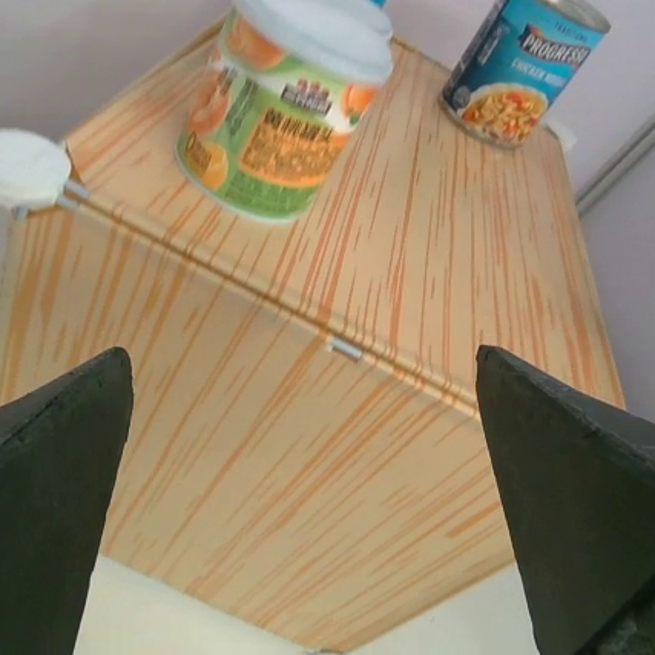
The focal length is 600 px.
<question>On a slide of this picture viewed from its reverse side, which way from the small can @ (540,32) is the orange-green can @ (292,80), left or right?
[1] left
[2] right</question>
<answer>2</answer>
<question>If a radar at the camera scanned the scene, which of the small can @ (540,32) or the orange-green can @ (292,80) would give the shorter echo delay?
[1] the small can
[2] the orange-green can</question>
<answer>2</answer>
<question>Viewing this image upside down (turned, not mirrored), which side of the small can @ (540,32) is the orange-green can @ (292,80) on, right or left?
[1] right
[2] left</question>
<answer>1</answer>
<question>Does the small can @ (540,32) fail to be nearer the camera than the orange-green can @ (292,80)?
[1] no
[2] yes</question>
<answer>2</answer>
